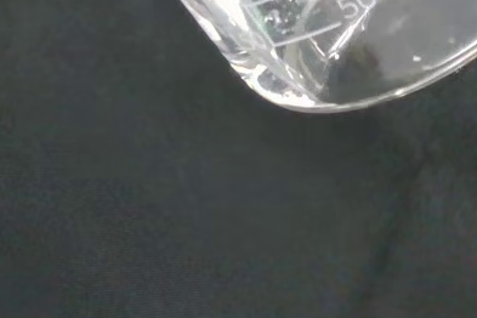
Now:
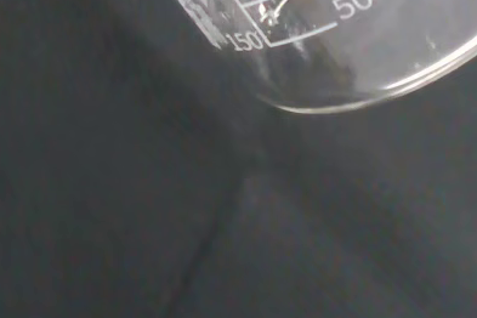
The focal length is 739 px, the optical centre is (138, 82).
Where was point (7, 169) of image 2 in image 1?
[143, 175]
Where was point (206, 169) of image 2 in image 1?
[372, 165]
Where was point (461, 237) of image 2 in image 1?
out of view
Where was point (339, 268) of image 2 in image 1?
out of view
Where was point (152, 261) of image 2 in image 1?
[323, 272]
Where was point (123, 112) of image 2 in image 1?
[263, 108]
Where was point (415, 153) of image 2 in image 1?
out of view
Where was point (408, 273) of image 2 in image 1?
out of view
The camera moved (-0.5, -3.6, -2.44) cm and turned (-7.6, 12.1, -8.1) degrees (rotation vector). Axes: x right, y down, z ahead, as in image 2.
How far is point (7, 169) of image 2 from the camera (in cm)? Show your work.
Match in image 1: (143, 175)
Lens distortion: small
Without the rotation = (143, 175) rotated by (7.6, -12.1, 8.1) degrees = (-21, 66)
Parallax in y = 66 - 169 = -103 px
Pixels from centre = 66 - 82 = -16 px
Depth = (focal length * move down - pixels from centre * move ahead) / parallax = (739 * (-3.6) - (-16) * (-2.44)) / (-103) = (-2660.4 - 39.04) / (-103) = -2699.44 / (-103) = 26.2 cm
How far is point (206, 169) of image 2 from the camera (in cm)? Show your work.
Match in image 1: (372, 165)
Lens distortion: small
Without the rotation = (372, 165) rotated by (7.6, -12.1, 8.1) degrees = (201, 85)
Parallax in y = 85 - 169 = -84 px
Pixels from centre = 85 - 82 = 3 px
Depth = (focal length * move down - pixels from centre * move ahead) / parallax = (739 * (-3.6) - 3 * (-2.44)) / (-84) = (-2660.4 - (-7.32)) / (-84) = -2653.08 / (-84) = 31.6 cm
